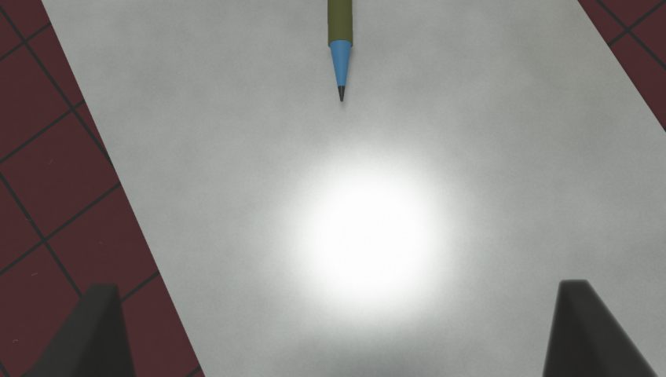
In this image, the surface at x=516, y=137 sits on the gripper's right.
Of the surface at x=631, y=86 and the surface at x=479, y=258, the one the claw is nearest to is the surface at x=479, y=258.
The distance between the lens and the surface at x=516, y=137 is 305 mm.
